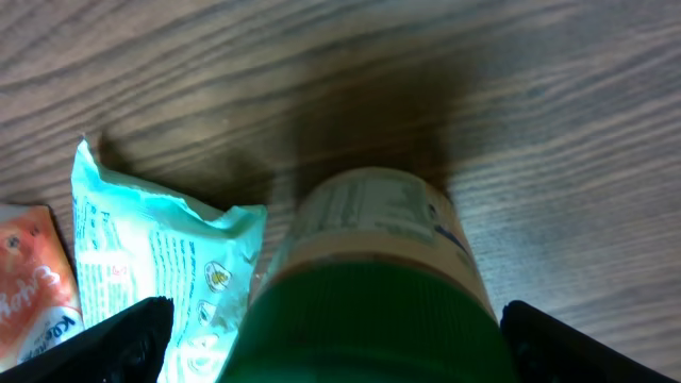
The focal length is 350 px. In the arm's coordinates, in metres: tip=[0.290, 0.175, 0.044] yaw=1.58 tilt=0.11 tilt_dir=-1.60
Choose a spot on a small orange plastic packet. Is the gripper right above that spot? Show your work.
Small orange plastic packet: at (40, 315)
Going straight down, the gripper lands at: (351, 224)
Error right in the picture ≈ -0.143 m
Error up in the picture ≈ -0.050 m
Picture right, in the arm's axes = (cos(yaw), sin(yaw)) = (cos(1.58), sin(1.58)) = (-0.009, 1.000)
Picture up, in the arm's axes = (-sin(yaw), cos(yaw)) = (-1.000, -0.009)
Move = error right × picture right + error up × picture up = -0.143 × (-0.009, 1.000) + (-0.050) × (-1.000, -0.009) = (0.051, -0.143) m
Target = tip + move = (0.290, 0.175) + (0.051, -0.143) = (0.341, 0.032) m
Distance to move = √(0.051² + (-0.143)²) = 0.152 m
Lined up (within 0.02 m)? 0.152 ≥ 0.02, so no
